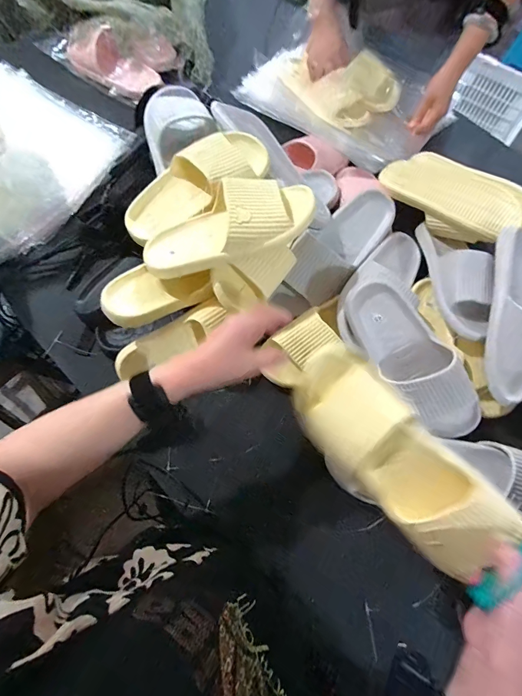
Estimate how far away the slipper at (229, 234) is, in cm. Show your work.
Opposite edges: (144, 250), (315, 198)
Real size across the view ≈ 24.5 cm
Size in the image = sqrt((315 - 144)^2 + (250 - 198)^2) = 179 px
Focal length ≈ 360 px
Depth = focal length * real size / size in the image = 360 * 24.5 / 179 = 49.3 cm
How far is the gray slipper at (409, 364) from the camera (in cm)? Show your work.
Opposite edges: (357, 283), (467, 435)
Real size across the view ≈ 27.0 cm
Size in the image = sqrt((467 - 357)^2 + (435 - 283)^2) = 188 px
Depth = focal length * real size / size in the image = 360 * 27.0 / 188 = 51.7 cm
